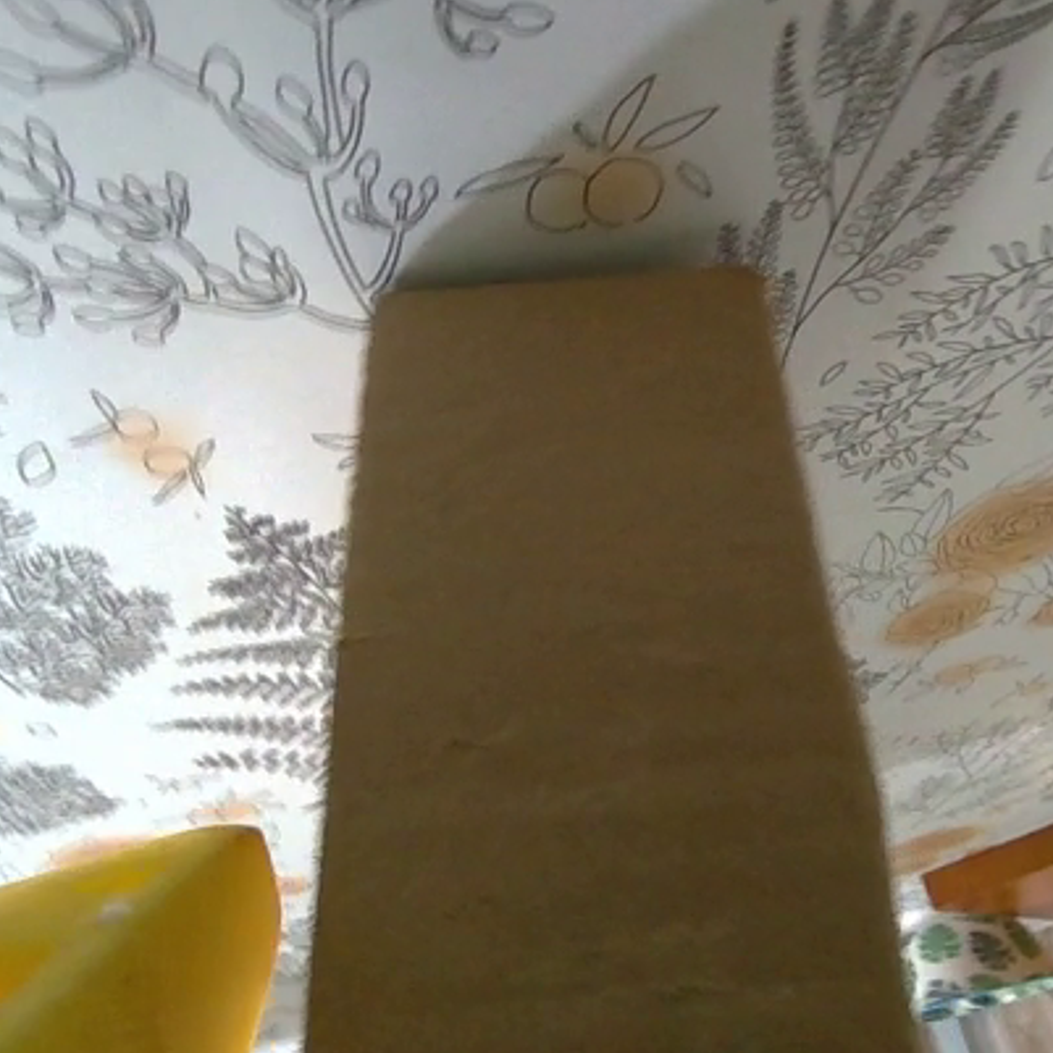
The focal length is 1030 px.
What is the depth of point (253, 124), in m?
0.111
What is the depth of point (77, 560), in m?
0.167
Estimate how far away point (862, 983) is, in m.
0.080
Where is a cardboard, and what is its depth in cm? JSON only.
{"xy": [605, 899], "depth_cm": 8.3}
